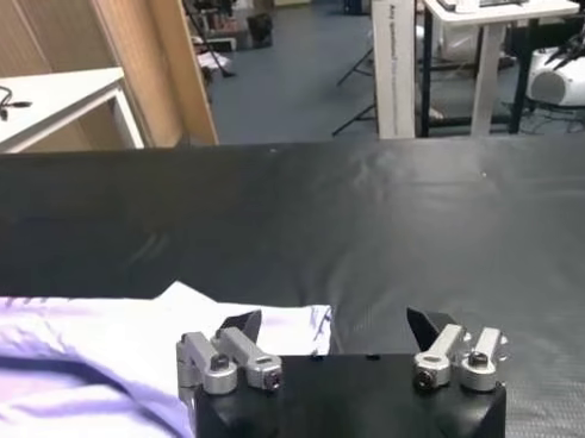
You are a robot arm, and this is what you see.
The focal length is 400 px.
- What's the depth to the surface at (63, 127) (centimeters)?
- ~222.2 centimeters
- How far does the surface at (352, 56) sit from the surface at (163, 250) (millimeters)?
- ~3860 millimeters
